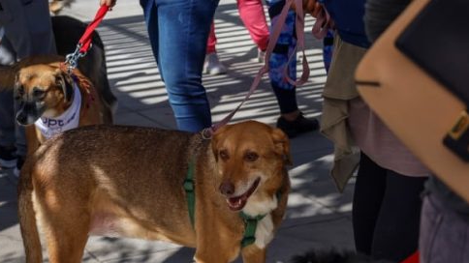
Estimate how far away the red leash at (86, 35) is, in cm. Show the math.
Opposite edges: (109, 6), (67, 68)
True span ≈ 43.3 cm
Span in the image = √((109 - 67)² + (68 - 6)²) = 75 px
Focal length ≈ 1020 px
Distance from the camera = focal length · true span / span in the image = 1020 · 43.3 / 75 = 588.9 cm
